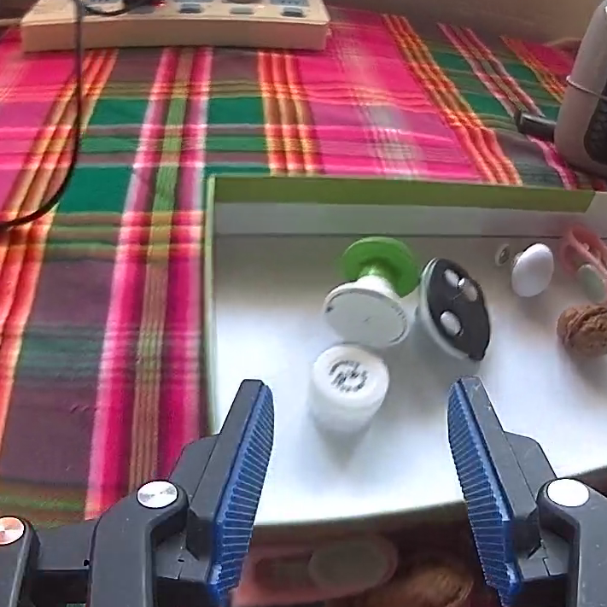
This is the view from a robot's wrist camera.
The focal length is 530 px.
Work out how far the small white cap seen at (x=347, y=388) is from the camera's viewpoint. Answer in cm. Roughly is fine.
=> Maybe 17 centimeters.
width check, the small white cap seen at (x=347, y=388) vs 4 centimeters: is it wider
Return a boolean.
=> false
